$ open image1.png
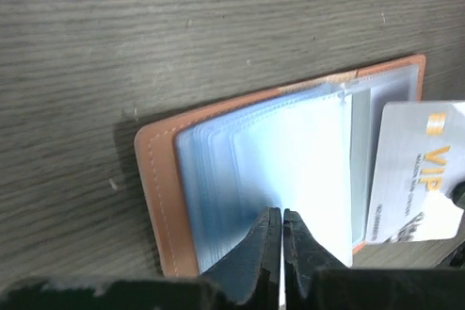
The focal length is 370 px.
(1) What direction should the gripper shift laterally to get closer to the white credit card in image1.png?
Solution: right
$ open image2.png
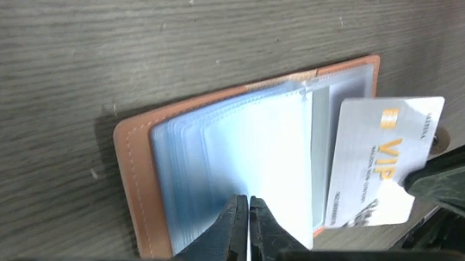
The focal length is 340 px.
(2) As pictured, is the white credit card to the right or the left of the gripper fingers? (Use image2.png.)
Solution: right
